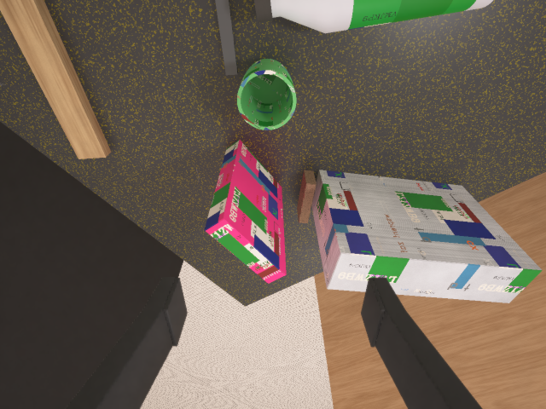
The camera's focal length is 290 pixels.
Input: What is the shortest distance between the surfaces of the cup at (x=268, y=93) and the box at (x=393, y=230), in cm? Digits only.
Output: 10.0
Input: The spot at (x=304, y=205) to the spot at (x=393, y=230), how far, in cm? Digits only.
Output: 11.5
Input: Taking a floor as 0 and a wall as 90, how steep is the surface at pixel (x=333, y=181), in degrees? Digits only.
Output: 90
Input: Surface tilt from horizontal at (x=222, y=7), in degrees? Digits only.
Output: 0
